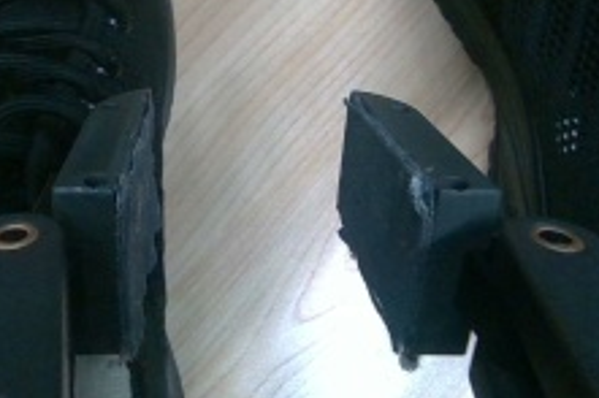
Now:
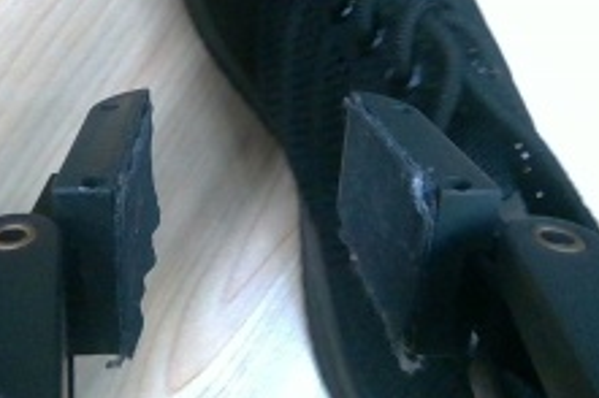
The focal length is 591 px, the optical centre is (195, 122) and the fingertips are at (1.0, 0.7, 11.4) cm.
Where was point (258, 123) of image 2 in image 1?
[463, 50]
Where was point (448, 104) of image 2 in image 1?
out of view
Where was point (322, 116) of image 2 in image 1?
[583, 22]
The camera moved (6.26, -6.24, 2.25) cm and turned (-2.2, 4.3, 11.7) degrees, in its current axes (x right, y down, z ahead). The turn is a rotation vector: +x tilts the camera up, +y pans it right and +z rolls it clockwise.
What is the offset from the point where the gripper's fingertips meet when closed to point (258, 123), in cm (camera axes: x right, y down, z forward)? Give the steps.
Same point in image 1: (463, 50)
Lens distortion: small
With the camera's turn undone = (463, 50) rotated by (2.2, -4.3, -11.7) degrees = (391, -18)
Shift in y = -18 - 123 = -141 px
Pixels from centre = -18 - 122 = -140 px
Depth = (focal length × move down - pixels from centre × move ahead) / shift = (591 × (-6.24) - (-140) × 2.25) / (-141) = (-3687.84 - (-315)) / (-141) = -3372.84 / (-141) = 23.9 cm
Right of the camera = (x - centre x) × depth / focal length = (258 - 195) × 23.9 / 591 = 2.5 cm
Down from the camera = (y - centre y) × depth / focal length = (123 - 122) × 23.9 / 591 = 0.0 cm
Offset = (right, down, depth) - fingertips = (2.5, 0.0, 23.9) - (1.0, 0.7, 11.4) = (1.5, -0.7, 12.5) cm
Between the fingers? no
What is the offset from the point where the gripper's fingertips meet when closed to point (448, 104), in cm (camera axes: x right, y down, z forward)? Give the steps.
Same point in image 1: out of view, so can't triangulate
Depth ≈ 12.3 cm
Right of the camera = (x - centre x) × depth / focal length = (448 - 195) × 12.3 / 591 = 5.3 cm
Down from the camera = (y - centre y) × depth / focal length = (104 - 122) × 12.3 / 591 = -0.4 cm
Offset = (right, down, depth) - fingertips = (5.3, -0.4, 12.3) - (1.0, 0.7, 11.4) = (4.3, -1.1, 0.9) cm
Between the fingers? maybe
